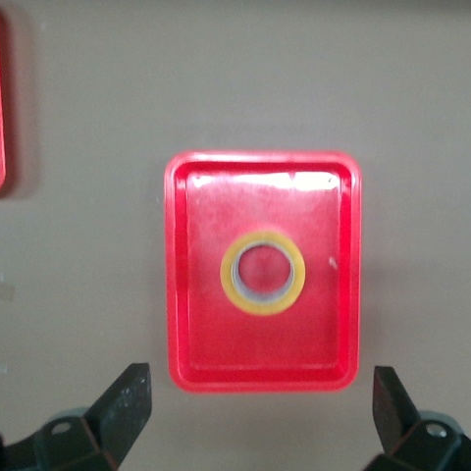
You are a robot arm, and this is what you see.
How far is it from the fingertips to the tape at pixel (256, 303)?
The tape at pixel (256, 303) is 33.9 cm away.
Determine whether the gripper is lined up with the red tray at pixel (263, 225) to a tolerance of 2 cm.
No.
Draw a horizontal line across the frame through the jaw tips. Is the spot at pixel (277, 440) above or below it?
In the frame, the spot at pixel (277, 440) is below the jaw tips.
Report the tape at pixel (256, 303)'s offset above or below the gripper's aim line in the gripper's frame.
The gripper's vertical error to the tape at pixel (256, 303), expressed in its own frame, is 6.6 cm down.
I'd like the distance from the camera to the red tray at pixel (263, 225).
The camera is 54.1 cm from the red tray at pixel (263, 225).
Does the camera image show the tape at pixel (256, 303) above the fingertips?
Yes.
